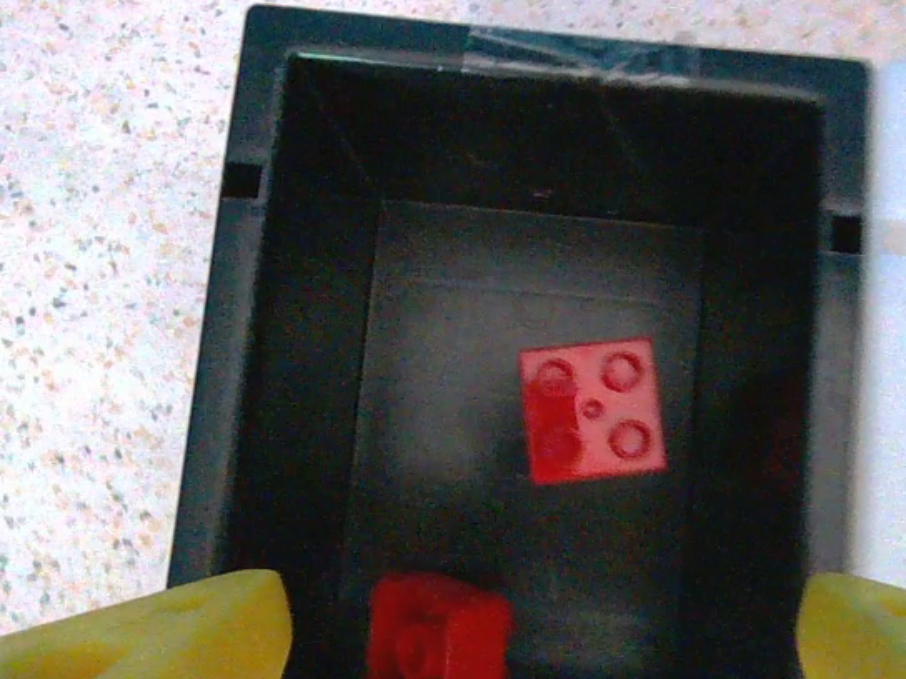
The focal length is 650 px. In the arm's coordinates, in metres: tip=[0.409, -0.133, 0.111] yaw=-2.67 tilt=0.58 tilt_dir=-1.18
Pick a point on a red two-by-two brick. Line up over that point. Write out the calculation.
Red two-by-two brick: at (438, 628)
Spot straight below the gripper: (525, 523)
Error right in the image ≈ -0.021 m
Error up in the image ≈ -0.019 m
Image right, in the arm's axes = (cos(yaw), sin(yaw)) = (cos(-2.67), sin(-2.67)) = (-0.891, -0.454)
Image up, in the arm's axes = (-sin(yaw), cos(yaw)) = (0.454, -0.891)
Move = error right × image right + error up × image up = -0.021 × (-0.891, -0.454) + (-0.019) × (0.454, -0.891) = (0.010, 0.026) m
Goal = tip + move = (0.409, -0.133) + (0.010, 0.026) = (0.419, -0.107) m
Distance to move = √(0.010² + 0.026²) = 0.028 m
Lined up already (within 0.02 m)? 0.028 ≥ 0.02, so no
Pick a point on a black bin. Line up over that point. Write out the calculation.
Black bin: at (453, 198)
Spot straight below the gripper: (525, 523)
Error right in the image ≈ -0.022 m
Error up in the image ≈ 0.093 m
Image right, in the arm's axes = (cos(yaw), sin(yaw)) = (cos(-2.67), sin(-2.67)) = (-0.891, -0.454)
Image up, in the arm's axes = (-sin(yaw), cos(yaw)) = (0.454, -0.891)
Move = error right × image right + error up × image up = -0.022 × (-0.891, -0.454) + 0.093 × (0.454, -0.891) = (0.062, -0.073) m
Goal = tip + move = (0.409, -0.133) + (0.062, -0.073) = (0.471, -0.206) m
Distance to move = √(0.062² + (-0.073)²) = 0.096 m
Lined up already (within 0.02 m)? 0.096 ≥ 0.02, so no
